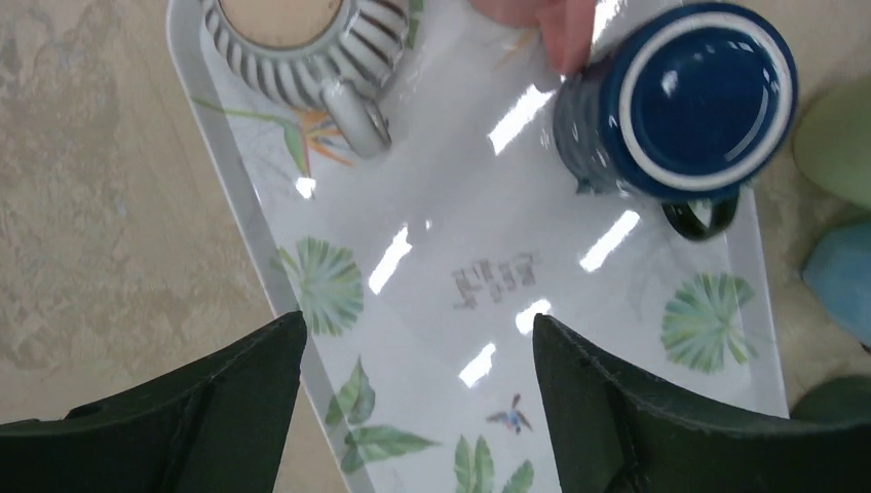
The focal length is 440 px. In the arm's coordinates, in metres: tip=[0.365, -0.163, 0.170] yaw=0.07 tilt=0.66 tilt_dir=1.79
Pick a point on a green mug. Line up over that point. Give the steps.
Green mug: at (833, 134)
Where the gripper would land: (452, 247)
Offset right in the image: about 0.204 m
Offset up in the image: about 0.072 m
Image right, in the arm's axes = (cos(yaw), sin(yaw)) = (cos(0.07), sin(0.07)) = (0.998, 0.070)
Image up, in the arm's axes = (-sin(yaw), cos(yaw)) = (-0.070, 0.998)
Move = offset right * image right + offset up * image up = 0.204 * (0.998, 0.070) + 0.072 * (-0.070, 0.998) = (0.199, 0.086) m
New position = tip + move = (0.365, -0.163) + (0.199, 0.086) = (0.564, -0.077) m
Length of the move = sqrt(0.199^2 + 0.086^2) = 0.217 m
Lined up before moving (within 0.02 m)? 0.217 >= 0.02, so no
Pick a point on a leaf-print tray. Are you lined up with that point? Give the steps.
Leaf-print tray: at (440, 240)
Where the gripper would land: (452, 247)
Offset right in the image: about -0.009 m
Offset up in the image: about 0.004 m
Image right, in the arm's axes = (cos(yaw), sin(yaw)) = (cos(0.07), sin(0.07)) = (0.998, 0.070)
Image up, in the arm's axes = (-sin(yaw), cos(yaw)) = (-0.070, 0.998)
Move = offset right * image right + offset up * image up = -0.009 * (0.998, 0.070) + 0.004 * (-0.070, 0.998) = (-0.009, 0.003) m
New position = tip + move = (0.365, -0.163) + (-0.009, 0.003) = (0.356, -0.160) m
Length of the move = sqrt((-0.009)^2 + 0.003^2) = 0.009 m
Lined up (within 0.02 m)? 0.009 < 0.02, so yes
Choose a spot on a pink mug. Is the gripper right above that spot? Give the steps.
Pink mug: at (564, 30)
Where the gripper would land: (452, 247)
Offset right in the image: about 0.055 m
Offset up in the image: about 0.115 m
Image right, in the arm's axes = (cos(yaw), sin(yaw)) = (cos(0.07), sin(0.07)) = (0.998, 0.070)
Image up, in the arm's axes = (-sin(yaw), cos(yaw)) = (-0.070, 0.998)
Move = offset right * image right + offset up * image up = 0.055 * (0.998, 0.070) + 0.115 * (-0.070, 0.998) = (0.047, 0.119) m
New position = tip + move = (0.365, -0.163) + (0.047, 0.119) = (0.412, -0.044) m
Length of the move = sqrt(0.047^2 + 0.119^2) = 0.128 m
Lined up (within 0.02 m)? 0.128 >= 0.02, so no
